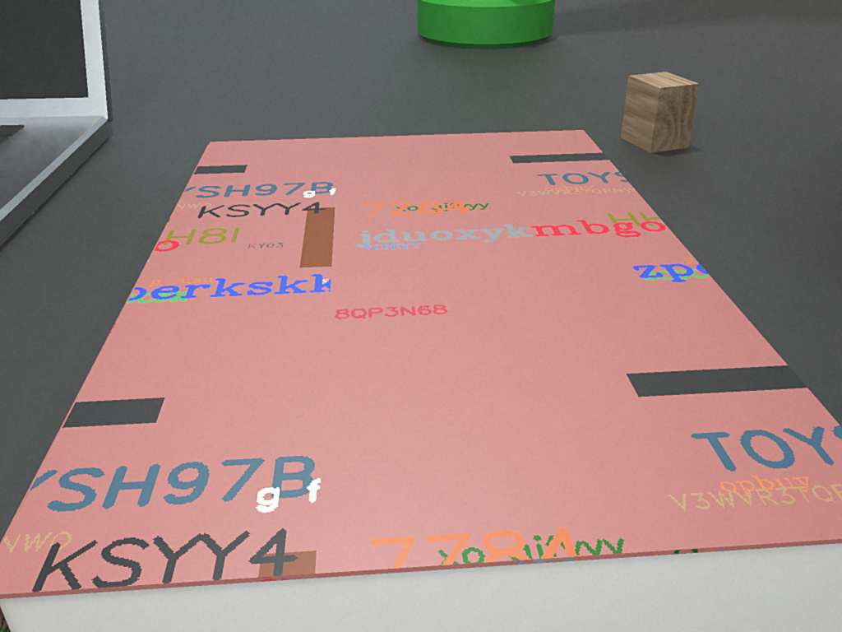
Operator: Verify: width of the block > 50 mm?
Robot: Nope.
Operator: How far from the camera would you say the block is? In mm, please.
Robot: ~373 mm.
